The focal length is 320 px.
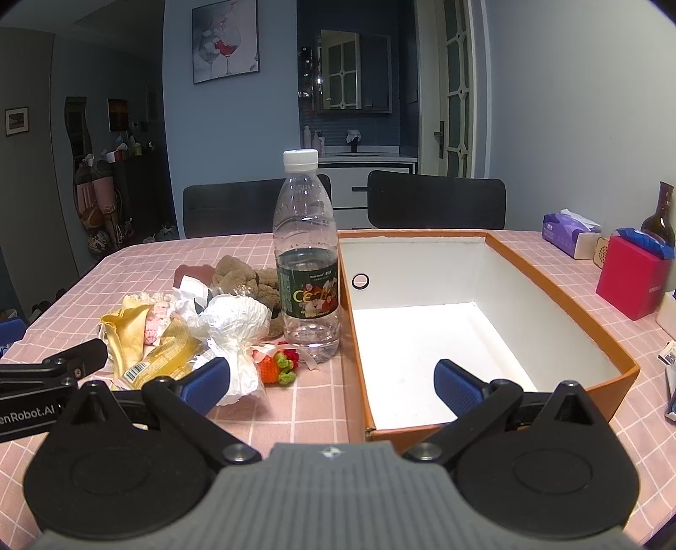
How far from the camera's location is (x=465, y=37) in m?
1.163

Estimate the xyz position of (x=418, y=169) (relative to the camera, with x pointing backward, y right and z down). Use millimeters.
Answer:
(-1933, 552, -767)

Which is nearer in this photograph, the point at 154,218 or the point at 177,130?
the point at 177,130

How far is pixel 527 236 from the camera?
2.360 feet

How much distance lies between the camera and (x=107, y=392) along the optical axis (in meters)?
0.077

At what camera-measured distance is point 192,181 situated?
1.863m

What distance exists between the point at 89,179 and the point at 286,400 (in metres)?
3.059

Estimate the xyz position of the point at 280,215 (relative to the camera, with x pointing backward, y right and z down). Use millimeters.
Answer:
(-284, -49, -64)

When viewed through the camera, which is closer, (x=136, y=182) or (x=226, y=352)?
(x=226, y=352)

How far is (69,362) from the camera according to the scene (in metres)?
0.115

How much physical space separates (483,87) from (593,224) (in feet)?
2.523

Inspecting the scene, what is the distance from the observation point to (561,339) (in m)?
0.242

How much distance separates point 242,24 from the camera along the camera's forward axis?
1.378 m

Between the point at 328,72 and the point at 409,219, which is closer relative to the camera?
the point at 409,219

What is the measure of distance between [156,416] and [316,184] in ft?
0.762

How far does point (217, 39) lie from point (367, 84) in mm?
1187

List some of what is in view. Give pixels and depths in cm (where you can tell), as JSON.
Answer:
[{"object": "dark glass bottle", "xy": [659, 216]}, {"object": "small knitted strawberry", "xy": [281, 366], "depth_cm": 29.7}, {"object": "purple tissue pack", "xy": [571, 229], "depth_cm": 58.7}, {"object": "clear water bottle", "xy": [306, 262]}, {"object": "orange box", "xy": [562, 305], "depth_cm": 24.3}, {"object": "red box", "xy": [632, 281]}]

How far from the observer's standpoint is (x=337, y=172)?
1971 millimetres
